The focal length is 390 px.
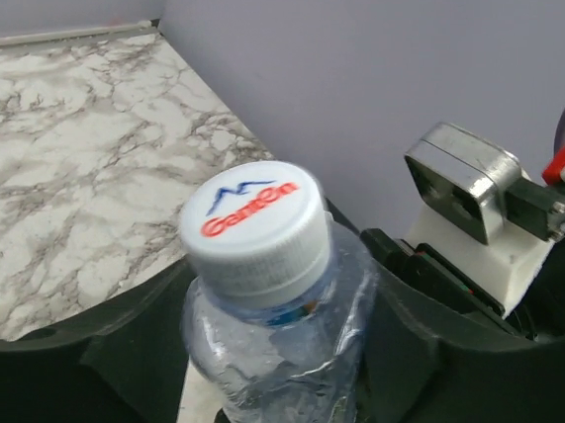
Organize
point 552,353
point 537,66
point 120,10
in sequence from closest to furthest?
point 552,353 < point 537,66 < point 120,10

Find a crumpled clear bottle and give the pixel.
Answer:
[272,348]

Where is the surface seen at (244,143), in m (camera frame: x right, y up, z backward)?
(-0.071, 0.128, -0.739)

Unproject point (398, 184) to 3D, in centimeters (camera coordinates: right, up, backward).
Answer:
(20.4, 4.8, -67.6)

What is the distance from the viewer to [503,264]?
0.159 m

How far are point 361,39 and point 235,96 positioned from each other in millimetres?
300

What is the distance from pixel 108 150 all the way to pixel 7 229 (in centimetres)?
18.0

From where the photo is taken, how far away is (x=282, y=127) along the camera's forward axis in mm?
768

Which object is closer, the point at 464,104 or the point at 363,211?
the point at 464,104

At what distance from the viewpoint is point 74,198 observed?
1.725 ft

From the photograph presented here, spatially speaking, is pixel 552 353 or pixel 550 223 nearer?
pixel 552 353

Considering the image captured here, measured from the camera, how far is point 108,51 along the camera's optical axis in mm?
697

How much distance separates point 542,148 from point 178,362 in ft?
1.892

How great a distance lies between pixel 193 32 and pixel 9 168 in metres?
0.455

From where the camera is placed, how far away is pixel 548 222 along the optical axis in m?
0.137

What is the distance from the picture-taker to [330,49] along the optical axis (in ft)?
2.095

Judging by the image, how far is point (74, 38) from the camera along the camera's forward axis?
2.227ft

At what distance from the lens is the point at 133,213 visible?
554 millimetres
